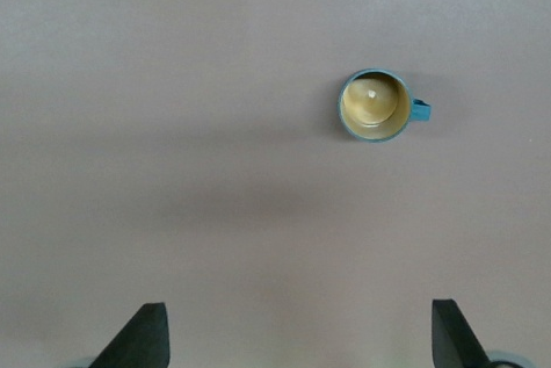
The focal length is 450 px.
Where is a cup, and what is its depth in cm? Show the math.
Pixel: (377, 106)
Opposite edges: (348, 79), (401, 131)
Size in the image = sqrt((401 - 348)^2 + (131 - 79)^2) = 74 px
Actual size: about 9.7 cm
Depth = focal length * actual size / size in the image = 450 * 9.7 / 74 = 59.0 cm
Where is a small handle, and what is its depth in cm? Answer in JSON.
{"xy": [421, 109], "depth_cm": 55.5}
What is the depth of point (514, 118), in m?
0.586
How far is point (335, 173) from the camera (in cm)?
61.6
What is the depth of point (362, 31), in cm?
57.3
